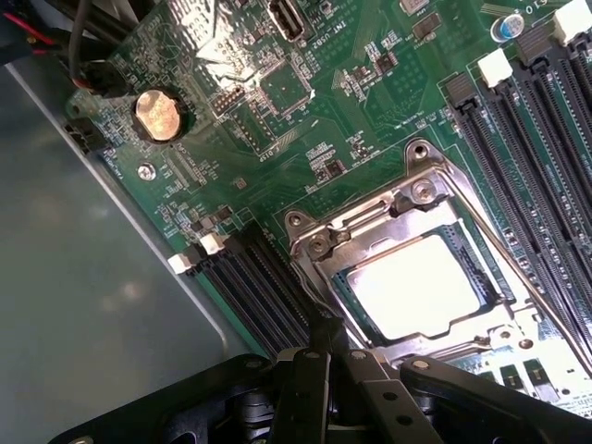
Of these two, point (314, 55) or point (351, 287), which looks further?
point (351, 287)

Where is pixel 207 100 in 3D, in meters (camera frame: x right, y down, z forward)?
(-0.034, -0.049, 0.142)

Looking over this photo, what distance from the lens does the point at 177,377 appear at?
0.149m

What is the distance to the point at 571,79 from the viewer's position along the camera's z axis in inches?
4.23

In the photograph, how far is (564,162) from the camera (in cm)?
11.7

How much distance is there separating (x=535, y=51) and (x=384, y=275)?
0.087 metres

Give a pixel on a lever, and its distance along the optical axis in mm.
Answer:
(494,238), 116 mm

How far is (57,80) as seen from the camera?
0.522 feet

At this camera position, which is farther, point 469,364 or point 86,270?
point 469,364

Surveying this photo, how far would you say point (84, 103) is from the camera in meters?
0.155

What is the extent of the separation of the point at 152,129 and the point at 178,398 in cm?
10.5

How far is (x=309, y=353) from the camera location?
11.1cm

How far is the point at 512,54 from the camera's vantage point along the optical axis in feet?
0.330

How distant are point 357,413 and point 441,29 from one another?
116mm

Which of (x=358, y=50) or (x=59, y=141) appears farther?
(x=59, y=141)

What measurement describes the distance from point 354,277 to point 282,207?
41mm

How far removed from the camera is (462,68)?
117 millimetres

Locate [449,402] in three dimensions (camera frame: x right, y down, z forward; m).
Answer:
(0.039, 0.045, 0.092)
